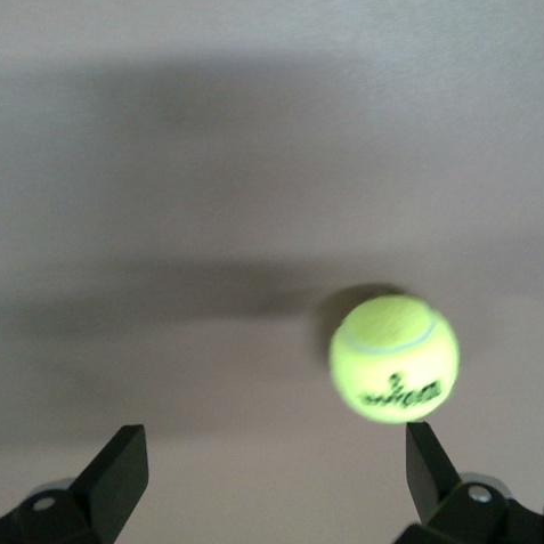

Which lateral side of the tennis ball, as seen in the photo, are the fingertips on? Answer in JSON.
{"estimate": "left"}
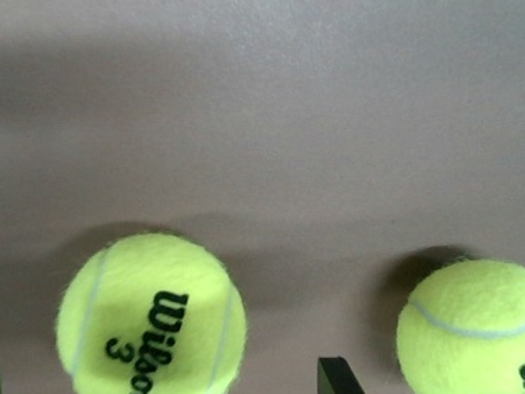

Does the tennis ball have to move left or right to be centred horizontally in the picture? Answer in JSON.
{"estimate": "right"}
